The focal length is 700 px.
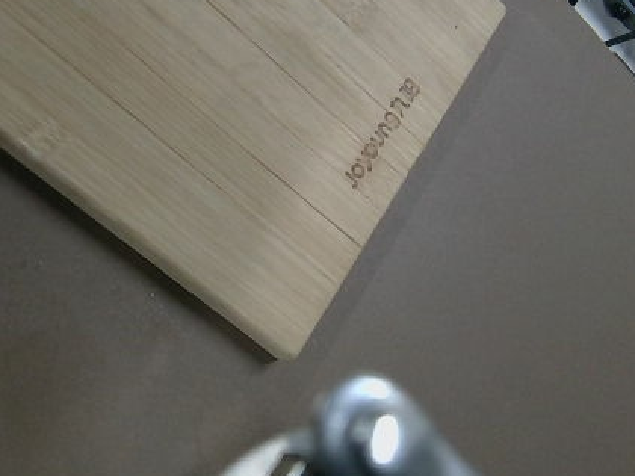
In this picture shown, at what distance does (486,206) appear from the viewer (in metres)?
0.395

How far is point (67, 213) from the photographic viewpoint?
28.8 centimetres

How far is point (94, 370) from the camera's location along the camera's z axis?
0.936 feet

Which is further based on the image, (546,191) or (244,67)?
(546,191)

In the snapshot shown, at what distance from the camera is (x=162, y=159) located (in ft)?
0.966

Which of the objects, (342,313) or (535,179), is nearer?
(342,313)

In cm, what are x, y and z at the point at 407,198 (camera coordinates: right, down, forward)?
(4.7, -2.1, 37.1)

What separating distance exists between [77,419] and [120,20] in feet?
0.553

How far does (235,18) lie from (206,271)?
0.388 ft

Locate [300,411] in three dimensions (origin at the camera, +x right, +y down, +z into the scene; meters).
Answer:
(-0.008, 0.080, 0.326)

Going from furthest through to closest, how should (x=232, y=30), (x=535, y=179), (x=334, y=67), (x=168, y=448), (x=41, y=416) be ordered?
(x=535, y=179) → (x=334, y=67) → (x=232, y=30) → (x=168, y=448) → (x=41, y=416)

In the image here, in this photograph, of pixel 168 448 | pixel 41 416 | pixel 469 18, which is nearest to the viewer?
pixel 41 416

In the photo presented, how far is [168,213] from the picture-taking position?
11.52 inches

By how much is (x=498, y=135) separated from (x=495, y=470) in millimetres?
183

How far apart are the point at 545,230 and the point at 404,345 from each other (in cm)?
11.8

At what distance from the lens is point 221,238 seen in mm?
302

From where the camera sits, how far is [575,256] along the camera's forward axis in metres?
0.421

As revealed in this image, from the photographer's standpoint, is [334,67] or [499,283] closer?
[334,67]

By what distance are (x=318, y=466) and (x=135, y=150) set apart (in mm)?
148

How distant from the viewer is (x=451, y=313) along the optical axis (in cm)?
37.4

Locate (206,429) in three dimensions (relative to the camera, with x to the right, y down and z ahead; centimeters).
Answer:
(-4.8, 8.4, 30.4)

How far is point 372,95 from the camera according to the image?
34.9 cm
